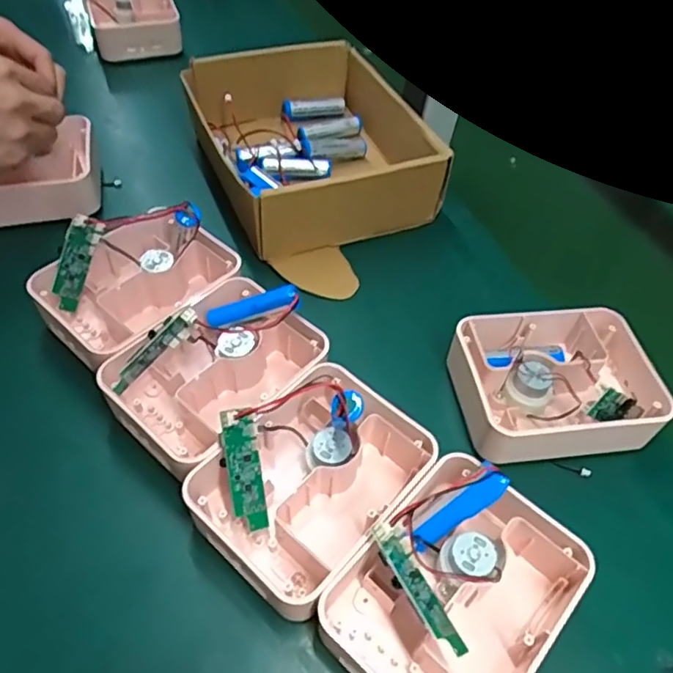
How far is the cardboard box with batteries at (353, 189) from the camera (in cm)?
55.0
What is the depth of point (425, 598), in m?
0.285
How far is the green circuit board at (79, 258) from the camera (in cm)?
42.8
